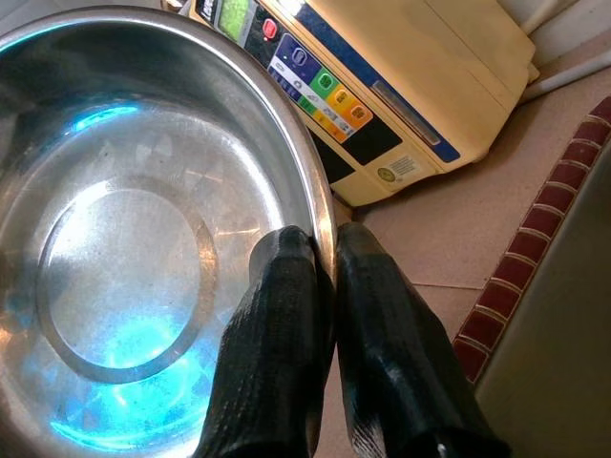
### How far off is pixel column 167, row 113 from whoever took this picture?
13.5 centimeters or so.

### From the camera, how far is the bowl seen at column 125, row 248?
About 13.6 centimeters from the camera.

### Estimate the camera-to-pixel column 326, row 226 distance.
Looks like 8.6 centimeters.

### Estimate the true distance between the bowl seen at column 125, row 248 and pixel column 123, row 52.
About 6.6 centimeters, straight-line.

